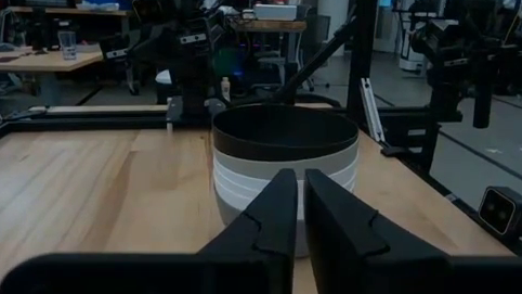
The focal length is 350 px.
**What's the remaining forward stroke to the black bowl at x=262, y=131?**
31.4 cm.

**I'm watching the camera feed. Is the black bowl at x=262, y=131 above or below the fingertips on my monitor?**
Above.

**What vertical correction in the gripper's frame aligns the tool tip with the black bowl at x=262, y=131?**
9.9 cm down.

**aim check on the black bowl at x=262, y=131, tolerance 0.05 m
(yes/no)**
No.

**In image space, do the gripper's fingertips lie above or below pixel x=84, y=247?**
Above.

